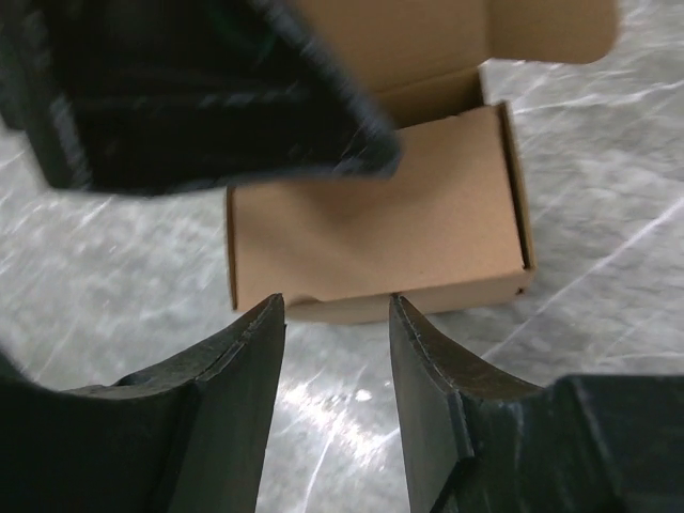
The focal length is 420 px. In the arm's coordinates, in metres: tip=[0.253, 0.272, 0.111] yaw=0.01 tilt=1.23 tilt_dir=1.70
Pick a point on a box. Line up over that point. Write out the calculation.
Box: pixel (438, 234)
Where the gripper would land: (336, 307)
Offset right in the image ≈ 0.038 m
Offset up in the image ≈ 0.024 m
Image right, in the arm's axes = (cos(yaw), sin(yaw)) = (cos(0.01), sin(0.01)) = (1.000, 0.010)
Image up, in the arm's axes = (-sin(yaw), cos(yaw)) = (-0.010, 1.000)
Move = offset right × image right + offset up × image up = 0.038 × (1.000, 0.010) + 0.024 × (-0.010, 1.000) = (0.038, 0.024) m
Goal = tip + move = (0.253, 0.272) + (0.038, 0.024) = (0.291, 0.296) m
Distance to move = √(0.038² + 0.024²) = 0.045 m
Already lined up (within 0.02 m)? 0.045 ≥ 0.02, so no
